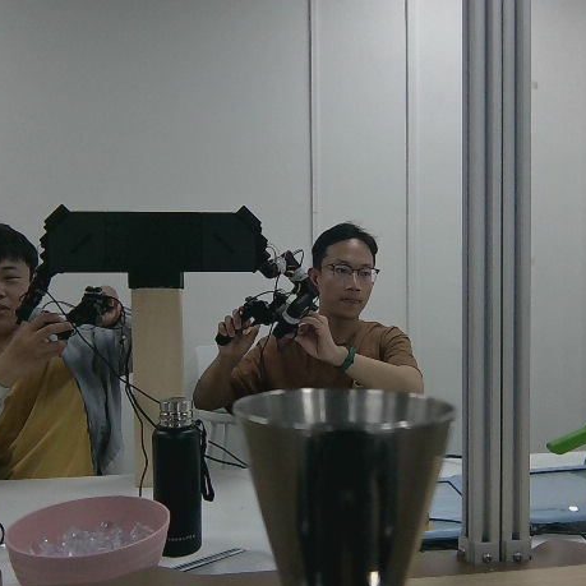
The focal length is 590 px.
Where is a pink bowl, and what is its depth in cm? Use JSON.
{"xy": [35, 568], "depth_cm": 65.0}
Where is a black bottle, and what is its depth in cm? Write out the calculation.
Pixel: (178, 437)
Opposite edges: (176, 398), (176, 555)
Size in pixels = 555 - 398 = 157 px
Physical size: about 22.8 cm
Distance = focal length * physical size / size in pixels = 590 * 22.8 / 157 = 85.7 cm
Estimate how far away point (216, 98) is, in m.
2.483
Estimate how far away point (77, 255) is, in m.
1.162
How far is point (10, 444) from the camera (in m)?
1.428
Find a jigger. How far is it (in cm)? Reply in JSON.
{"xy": [345, 460], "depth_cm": 13.7}
